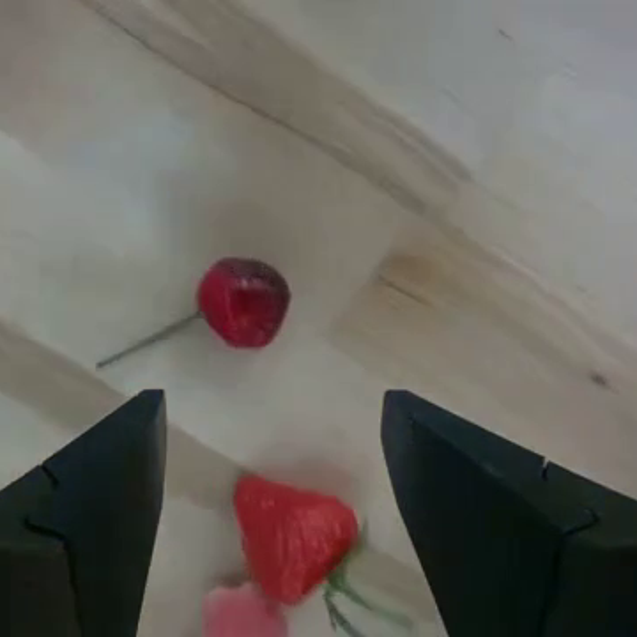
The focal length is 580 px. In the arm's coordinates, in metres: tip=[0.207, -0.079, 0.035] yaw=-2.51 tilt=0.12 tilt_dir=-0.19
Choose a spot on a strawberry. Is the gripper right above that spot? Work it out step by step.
Strawberry: pixel (294, 529)
Where the gripper would land: (289, 337)
Offset right in the picture: about 0.002 m
Offset up in the picture: about -0.045 m
Picture right, in the arm's axes = (cos(yaw), sin(yaw)) = (cos(-2.51), sin(-2.51)) = (-0.807, -0.590)
Picture up, in the arm's axes = (-sin(yaw), cos(yaw)) = (0.590, -0.807)
Move = offset right * picture right + offset up * picture up = 0.002 * (-0.807, -0.590) + (-0.045) * (0.590, -0.807) = (-0.028, 0.035) m
Target = tip + move = (0.207, -0.079) + (-0.028, 0.035) = (0.179, -0.044) m
Distance to move = sqrt((-0.028)^2 + 0.035^2) = 0.045 m
Lined up (within 0.02 m)? 0.045 >= 0.02, so no
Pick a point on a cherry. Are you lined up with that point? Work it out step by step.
Cherry: pixel (245, 303)
Where the gripper would land: (289, 337)
Offset right in the picture: about -0.012 m
Offset up in the picture: about 0.015 m
Picture right, in the arm's axes = (cos(yaw), sin(yaw)) = (cos(-2.51), sin(-2.51)) = (-0.807, -0.590)
Picture up, in the arm's axes = (-sin(yaw), cos(yaw)) = (0.590, -0.807)
Move = offset right * picture right + offset up * picture up = -0.012 * (-0.807, -0.590) + 0.015 * (0.590, -0.807) = (0.019, -0.005) m
Target = tip + move = (0.207, -0.079) + (0.019, -0.005) = (0.226, -0.084) m
Distance to move = sqrt(0.019^2 + (-0.005)^2) = 0.01965 m
Lined up (within 0.02 m)? 0.01965 < 0.02, so yes
